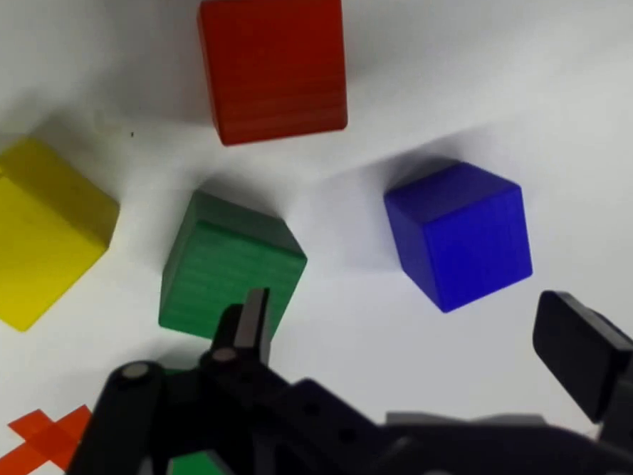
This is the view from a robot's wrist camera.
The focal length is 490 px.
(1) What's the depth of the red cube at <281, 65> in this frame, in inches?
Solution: The red cube at <281, 65> sits about 6.9 inches away.
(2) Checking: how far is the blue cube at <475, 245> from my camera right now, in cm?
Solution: 22.6 centimeters.
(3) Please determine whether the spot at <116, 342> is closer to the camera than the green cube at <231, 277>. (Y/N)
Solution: N
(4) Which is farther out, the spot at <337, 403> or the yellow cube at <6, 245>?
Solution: The yellow cube at <6, 245>, by depth.
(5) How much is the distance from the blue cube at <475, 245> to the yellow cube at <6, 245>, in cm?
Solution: Straight line: 19.3 centimeters.
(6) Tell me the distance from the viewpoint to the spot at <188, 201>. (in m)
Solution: About 0.235 meters from the camera.
